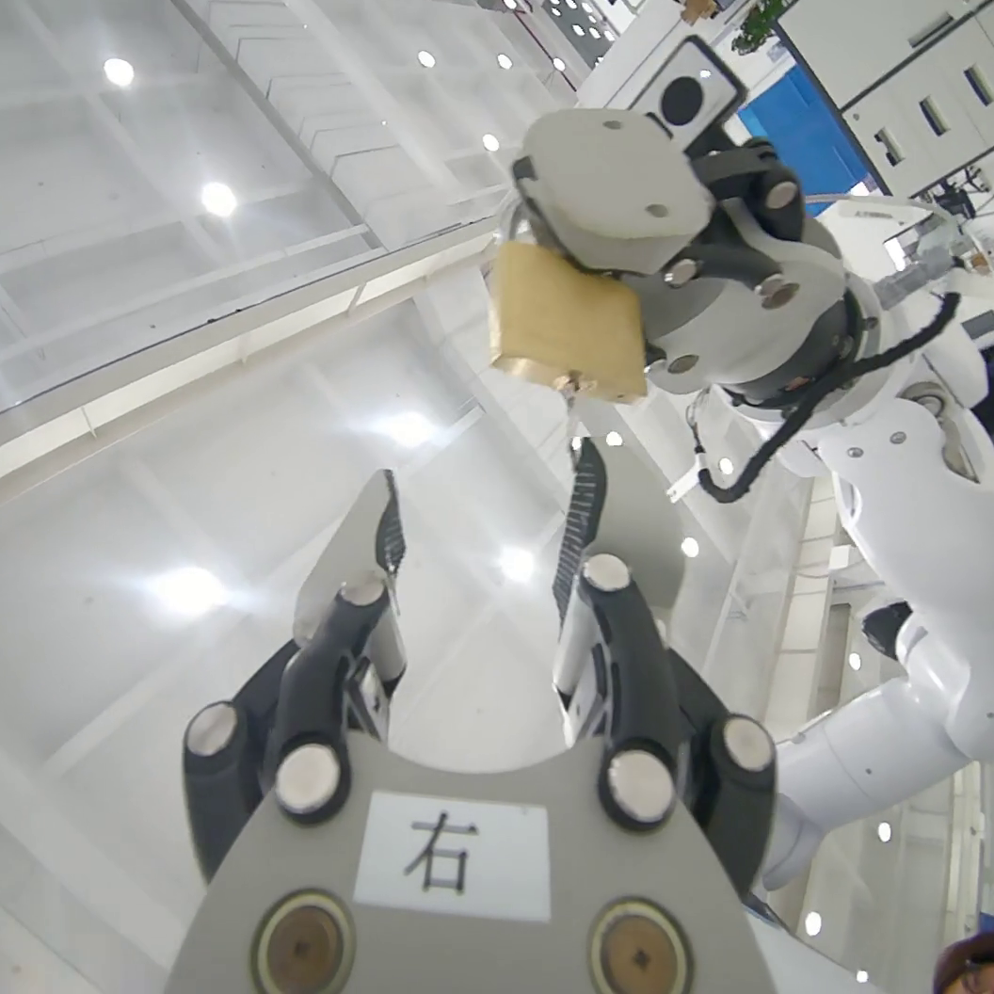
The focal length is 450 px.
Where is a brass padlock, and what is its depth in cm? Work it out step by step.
Location: (562, 326)
Edges: (492, 301), (643, 344)
Size in the image = sqrt((643 - 492)^2 + (344 - 301)^2) = 157 px
Actual size: about 4.1 cm
Distance from the camera = focal length * actual size / size in the image = 450 * 4.1 / 157 = 11.8 cm
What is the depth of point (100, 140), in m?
3.69
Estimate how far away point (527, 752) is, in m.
4.14
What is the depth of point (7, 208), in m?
3.26
